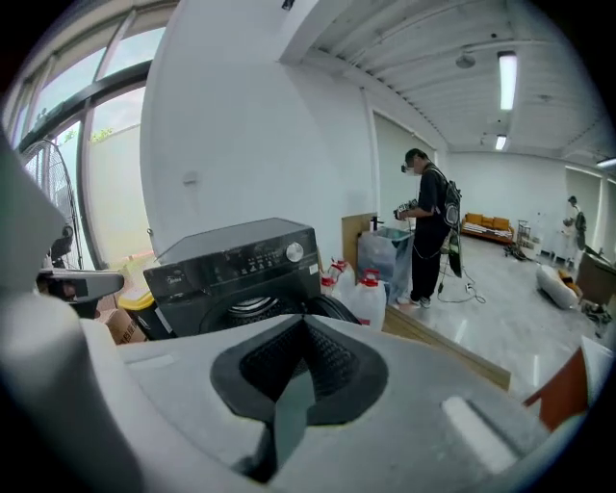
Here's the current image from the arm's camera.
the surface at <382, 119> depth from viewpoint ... 175.2 centimeters
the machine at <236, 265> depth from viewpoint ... 40.1 centimeters
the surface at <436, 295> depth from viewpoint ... 145.3 centimeters
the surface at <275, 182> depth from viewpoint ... 112.3 centimeters
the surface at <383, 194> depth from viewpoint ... 198.7 centimeters
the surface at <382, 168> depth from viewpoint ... 189.1 centimeters
